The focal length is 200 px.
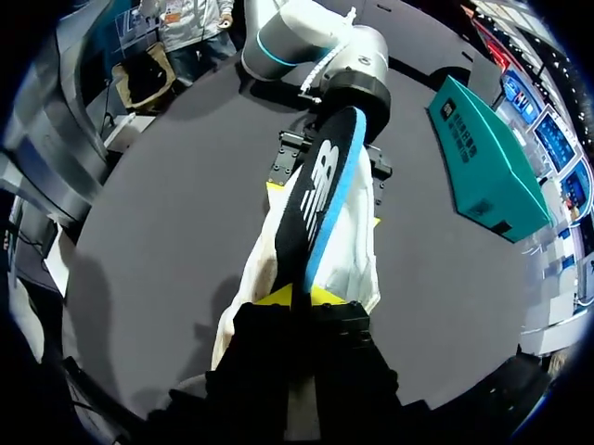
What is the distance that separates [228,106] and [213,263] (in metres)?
0.286

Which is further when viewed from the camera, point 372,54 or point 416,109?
point 416,109

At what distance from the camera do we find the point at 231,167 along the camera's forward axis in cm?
25.4

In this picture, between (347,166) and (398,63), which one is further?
(398,63)

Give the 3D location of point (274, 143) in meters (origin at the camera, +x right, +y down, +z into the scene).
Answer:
(-0.041, -0.106, 0.283)

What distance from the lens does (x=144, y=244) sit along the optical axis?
0.624 feet

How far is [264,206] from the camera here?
0.236 m

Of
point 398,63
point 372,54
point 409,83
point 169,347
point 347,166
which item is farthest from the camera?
point 398,63

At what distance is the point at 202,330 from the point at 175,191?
0.180 meters

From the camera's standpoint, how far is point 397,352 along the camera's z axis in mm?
174

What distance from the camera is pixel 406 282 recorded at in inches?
8.49

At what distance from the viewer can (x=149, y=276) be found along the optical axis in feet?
0.576

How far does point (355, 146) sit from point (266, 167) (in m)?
0.182

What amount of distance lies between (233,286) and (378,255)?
0.173m

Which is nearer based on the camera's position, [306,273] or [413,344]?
[306,273]

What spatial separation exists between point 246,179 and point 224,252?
100mm

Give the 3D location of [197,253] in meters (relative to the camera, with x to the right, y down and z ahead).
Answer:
(-0.119, 0.046, 0.199)

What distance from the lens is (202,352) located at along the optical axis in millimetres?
152

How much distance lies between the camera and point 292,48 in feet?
0.708

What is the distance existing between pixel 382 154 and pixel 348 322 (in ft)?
0.609

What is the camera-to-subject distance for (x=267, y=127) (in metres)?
0.297

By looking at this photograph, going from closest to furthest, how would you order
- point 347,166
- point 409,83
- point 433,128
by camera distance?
1. point 347,166
2. point 433,128
3. point 409,83

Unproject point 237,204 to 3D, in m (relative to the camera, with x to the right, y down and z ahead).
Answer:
(-0.078, -0.011, 0.232)
